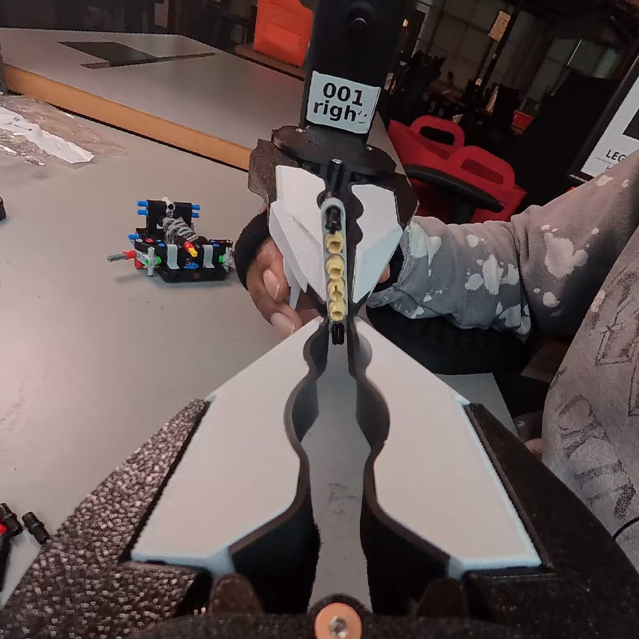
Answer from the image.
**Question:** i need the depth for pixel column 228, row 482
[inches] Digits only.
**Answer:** 2.9

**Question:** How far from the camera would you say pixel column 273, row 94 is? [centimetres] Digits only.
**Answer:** 114.4

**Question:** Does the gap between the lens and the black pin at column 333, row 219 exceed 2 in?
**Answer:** yes

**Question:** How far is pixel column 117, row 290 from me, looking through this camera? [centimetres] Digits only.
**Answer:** 34.2

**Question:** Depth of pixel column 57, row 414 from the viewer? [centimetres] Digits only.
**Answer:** 23.4

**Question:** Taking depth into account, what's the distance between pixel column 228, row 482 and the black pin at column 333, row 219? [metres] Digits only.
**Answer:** 0.088

